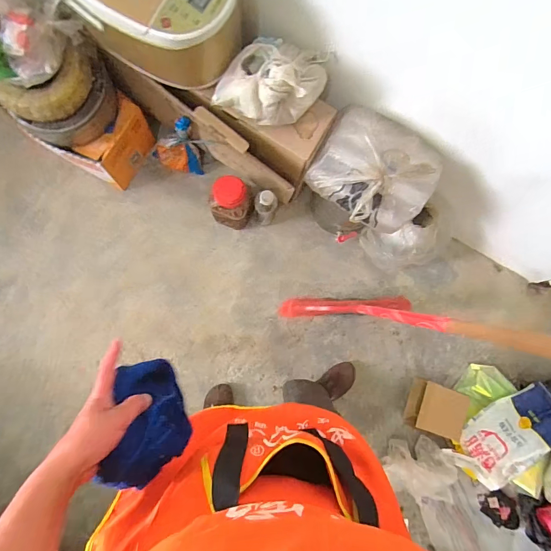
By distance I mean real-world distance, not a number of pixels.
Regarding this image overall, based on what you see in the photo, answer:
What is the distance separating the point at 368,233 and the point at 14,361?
1176 mm

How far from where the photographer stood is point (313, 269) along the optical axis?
121.8cm

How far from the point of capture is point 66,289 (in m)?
1.129

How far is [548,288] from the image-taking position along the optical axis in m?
1.257

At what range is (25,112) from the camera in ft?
2.802

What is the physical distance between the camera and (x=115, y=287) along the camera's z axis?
1145mm

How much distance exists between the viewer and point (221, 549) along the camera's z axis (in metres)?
0.210

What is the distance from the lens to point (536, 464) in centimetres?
113.1

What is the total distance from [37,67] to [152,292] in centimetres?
63.7

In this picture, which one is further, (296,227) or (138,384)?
(296,227)

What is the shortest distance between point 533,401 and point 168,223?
4.353 ft

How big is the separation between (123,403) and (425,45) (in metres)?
1.624

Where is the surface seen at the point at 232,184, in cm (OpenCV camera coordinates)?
(-12.2, -26.0, 102.7)

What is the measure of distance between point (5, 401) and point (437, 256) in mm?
1421

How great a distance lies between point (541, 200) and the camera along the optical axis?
1.215 meters

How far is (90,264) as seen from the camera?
114.3cm

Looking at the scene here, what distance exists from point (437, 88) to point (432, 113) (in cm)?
9.2

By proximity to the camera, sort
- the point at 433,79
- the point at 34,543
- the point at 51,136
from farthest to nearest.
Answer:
1. the point at 433,79
2. the point at 51,136
3. the point at 34,543

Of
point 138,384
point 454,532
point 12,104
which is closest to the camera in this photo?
point 138,384

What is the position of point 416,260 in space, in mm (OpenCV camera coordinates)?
(438, -48, 1117)

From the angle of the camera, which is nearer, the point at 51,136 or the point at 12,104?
the point at 12,104

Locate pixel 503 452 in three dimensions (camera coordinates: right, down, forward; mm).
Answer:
(715, 556, 1127)
